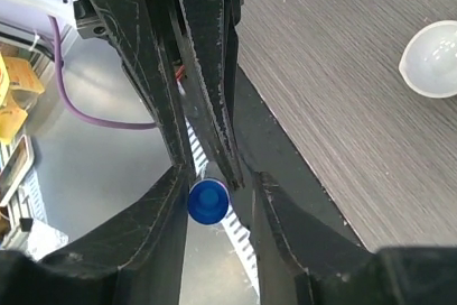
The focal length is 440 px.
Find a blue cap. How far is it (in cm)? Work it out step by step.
Pixel: (208, 202)
Endpoints: (208, 178), (208, 224)
Apparent span = 224 - 178 = 46 px
Real span ~ 1.4 cm
Depth = focal length * real span / apparent span = 440 * 1.4 / 46 = 13.4 cm
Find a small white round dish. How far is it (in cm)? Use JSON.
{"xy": [442, 57], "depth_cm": 36.6}
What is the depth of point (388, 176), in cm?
39.3
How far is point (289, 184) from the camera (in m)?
0.461
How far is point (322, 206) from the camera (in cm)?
43.2
